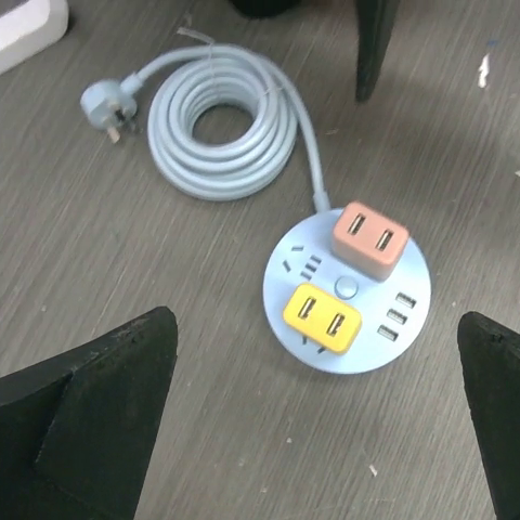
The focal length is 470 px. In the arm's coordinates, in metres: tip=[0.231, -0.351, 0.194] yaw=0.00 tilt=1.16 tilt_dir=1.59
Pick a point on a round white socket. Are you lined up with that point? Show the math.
Round white socket: pixel (389, 302)
Where the gripper would land, going straight down: (330, 352)
Error right in the image ≈ 0.036 m
Error up in the image ≈ 0.035 m
Image right, in the arm's axes = (cos(yaw), sin(yaw)) = (cos(0.00), sin(0.00)) = (1.000, 0.000)
Image up, in the arm's axes = (-sin(yaw), cos(yaw)) = (0.000, 1.000)
Move = error right × image right + error up × image up = 0.036 × (1.000, 0.000) + 0.035 × (0.000, 1.000) = (0.036, 0.035) m
Goal = tip + move = (0.231, -0.351) + (0.036, 0.035) = (0.267, -0.316) m
Distance to move = √(0.036² + 0.035²) = 0.050 m
Lined up (within 0.02 m)? 0.050 ≥ 0.02, so no
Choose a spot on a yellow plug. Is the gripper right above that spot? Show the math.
Yellow plug: pixel (319, 314)
Where the gripper would land, going straight down: (330, 352)
Error right in the image ≈ -0.006 m
Error up in the image ≈ 0.020 m
Image right, in the arm's axes = (cos(yaw), sin(yaw)) = (cos(0.00), sin(0.00)) = (1.000, 0.000)
Image up, in the arm's axes = (-sin(yaw), cos(yaw)) = (0.000, 1.000)
Move = error right × image right + error up × image up = -0.006 × (1.000, 0.000) + 0.020 × (0.000, 1.000) = (-0.006, 0.020) m
Goal = tip + move = (0.231, -0.351) + (-0.006, 0.020) = (0.225, -0.331) m
Distance to move = √((-0.006)² + 0.020²) = 0.021 m
Lined up (within 0.02 m)? 0.021 ≥ 0.02, so no
